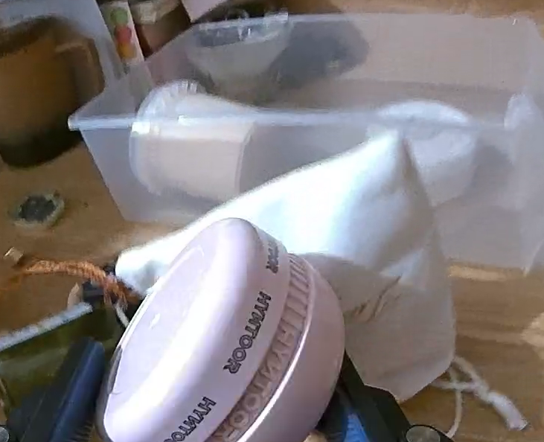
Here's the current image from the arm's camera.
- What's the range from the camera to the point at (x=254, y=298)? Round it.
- 8 cm.
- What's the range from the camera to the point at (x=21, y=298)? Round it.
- 23 cm.
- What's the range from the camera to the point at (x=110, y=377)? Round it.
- 10 cm.
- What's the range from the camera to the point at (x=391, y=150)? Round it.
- 11 cm.
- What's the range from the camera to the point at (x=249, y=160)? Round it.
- 21 cm.
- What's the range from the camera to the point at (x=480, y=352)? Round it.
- 17 cm.
